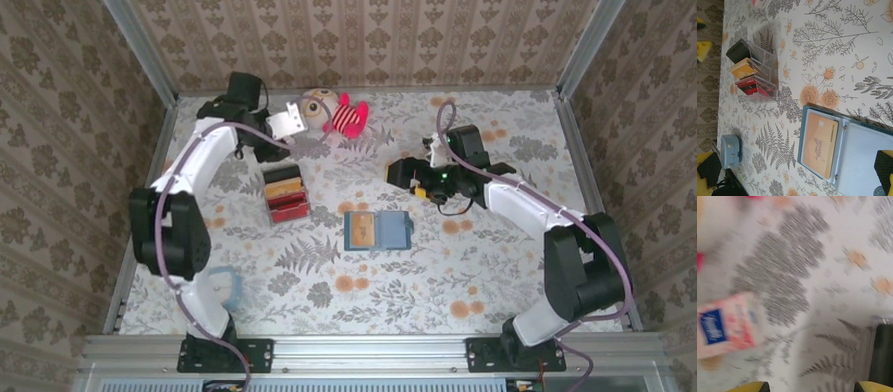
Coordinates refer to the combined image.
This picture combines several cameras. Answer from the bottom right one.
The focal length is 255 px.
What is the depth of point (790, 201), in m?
0.251
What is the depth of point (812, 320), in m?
0.245
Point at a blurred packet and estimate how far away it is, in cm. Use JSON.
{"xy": [720, 331], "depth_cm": 24.4}
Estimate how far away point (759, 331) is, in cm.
25.1
